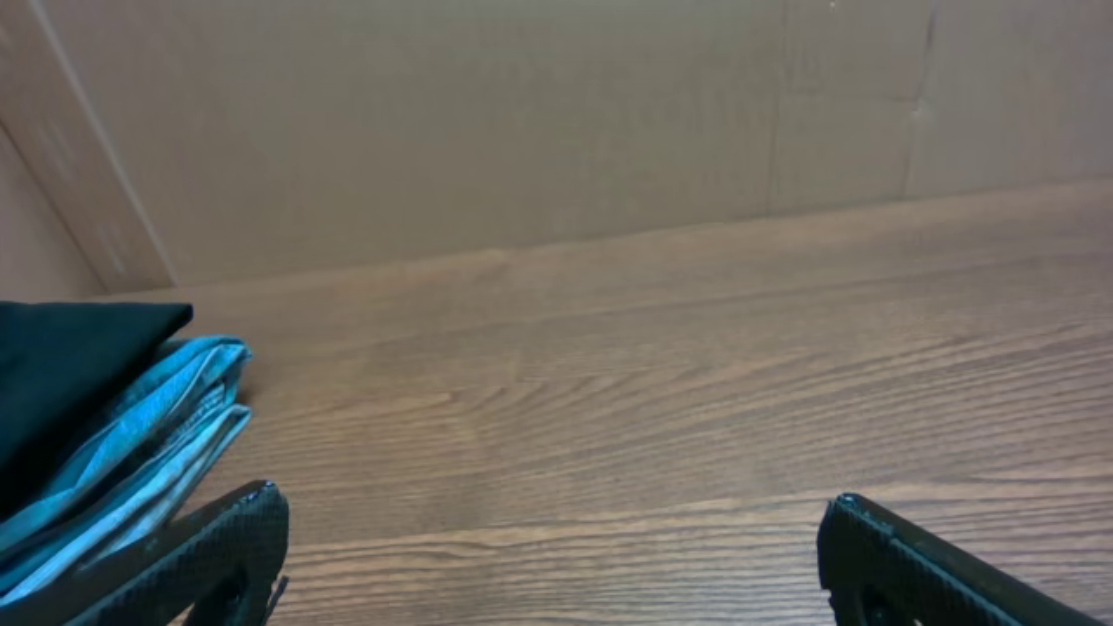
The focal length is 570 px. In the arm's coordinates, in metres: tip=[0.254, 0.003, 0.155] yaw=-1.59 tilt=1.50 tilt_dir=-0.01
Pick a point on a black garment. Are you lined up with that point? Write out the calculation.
Black garment: pixel (75, 346)
Spot straight below the gripper: below the image
Offset right in the image ≈ -0.288 m
Offset up in the image ≈ 0.204 m
Image right, in the arm's axes = (cos(yaw), sin(yaw)) = (cos(-1.59), sin(-1.59)) = (-0.019, -1.000)
Image up, in the arm's axes = (-sin(yaw), cos(yaw)) = (1.000, -0.019)
Move = offset right * image right + offset up * image up = -0.288 * (-0.019, -1.000) + 0.204 * (1.000, -0.019) = (0.209, 0.284) m
New position = tip + move = (0.254, 0.003) + (0.209, 0.284) = (0.463, 0.287) m
Distance to move = sqrt(0.209^2 + 0.284^2) = 0.353 m
Lined up (within 0.02 m)? 0.353 >= 0.02, so no
